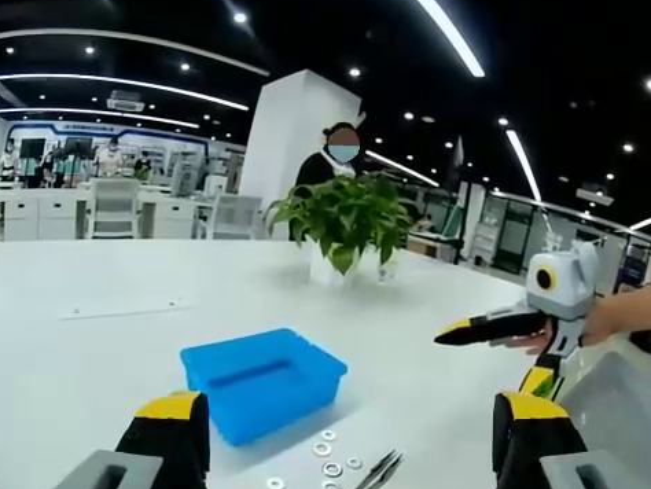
From the viewpoint of this shot, is point (363, 280) under 200 cm away?
A. No
B. Yes
B.
From the viewpoint of this shot, is point (276, 139) under 200 cm away?
A. No
B. Yes
A.
From the viewpoint of this shot, is point (490, 230) under 1200 cm away?
A. Yes
B. No
A.
